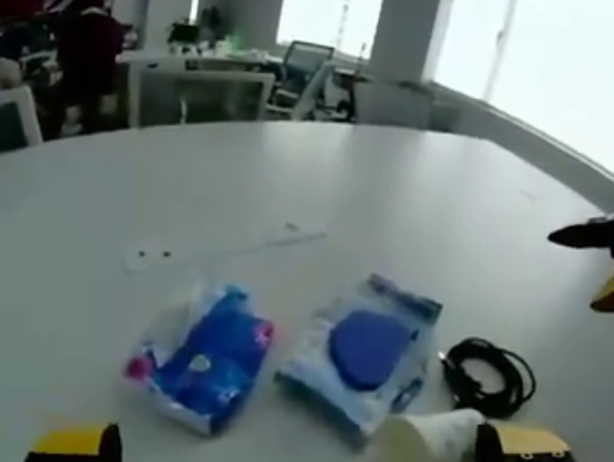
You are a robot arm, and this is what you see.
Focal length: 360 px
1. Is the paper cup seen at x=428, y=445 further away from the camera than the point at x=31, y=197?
nope
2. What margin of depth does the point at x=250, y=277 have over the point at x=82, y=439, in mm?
Approximately 360 mm.
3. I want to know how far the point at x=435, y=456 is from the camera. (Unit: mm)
200 mm or so.
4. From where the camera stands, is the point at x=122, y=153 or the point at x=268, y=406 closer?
Closer: the point at x=268, y=406
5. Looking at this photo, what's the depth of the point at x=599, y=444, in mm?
That's 255 mm.
